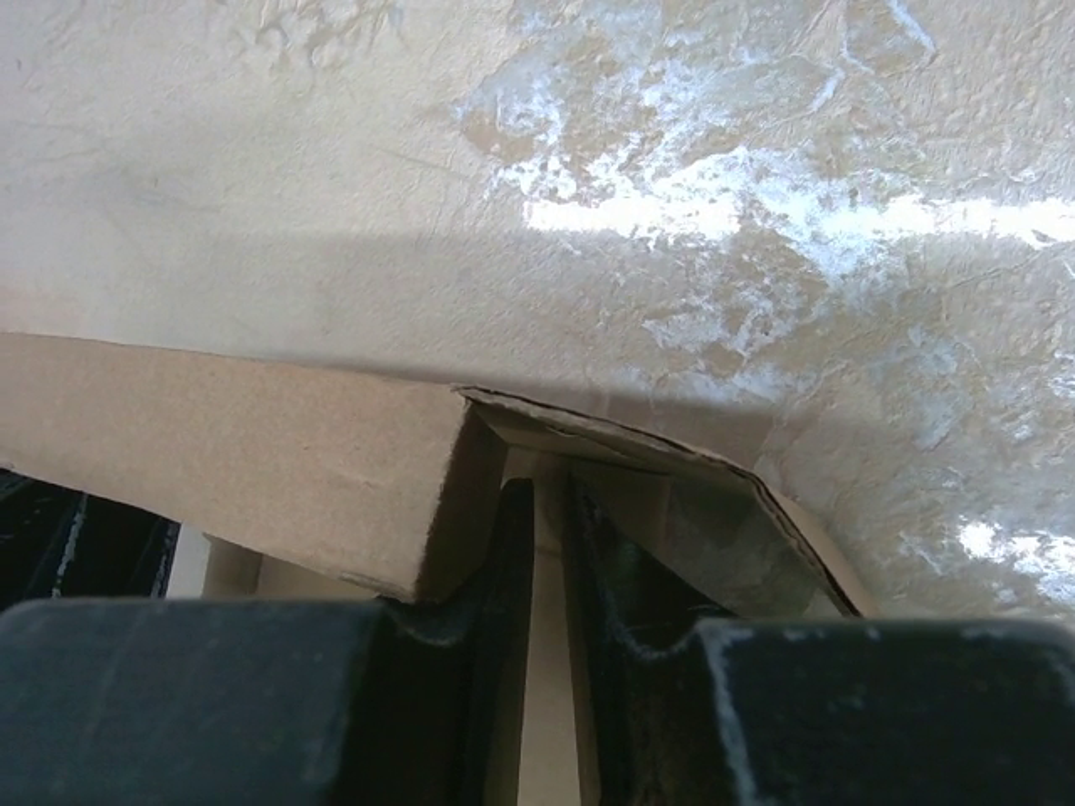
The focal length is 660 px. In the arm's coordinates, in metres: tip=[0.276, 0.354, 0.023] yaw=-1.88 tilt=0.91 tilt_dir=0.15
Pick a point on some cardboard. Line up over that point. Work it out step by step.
Cardboard: pixel (356, 477)
Where the gripper would land: (559, 487)
Offset right in the picture ≈ 0.014 m (measured parallel to the ground, though from here the point appears left of the landing spot)
Offset up in the picture ≈ 0.016 m
Picture right, in the arm's axes = (cos(yaw), sin(yaw)) = (cos(-1.88), sin(-1.88)) = (-0.304, -0.953)
Picture up, in the arm's axes = (-sin(yaw), cos(yaw)) = (0.953, -0.304)
Move = offset right · picture right + offset up · picture up = 0.014 · (-0.304, -0.953) + 0.016 · (0.953, -0.304) = (0.011, -0.018) m
Target = tip + move = (0.276, 0.354) + (0.011, -0.018) = (0.287, 0.336) m
Distance to move = √(0.011² + (-0.018)²) = 0.021 m
Lined up before the move (within 0.02 m)? 0.021 ≥ 0.02, so no
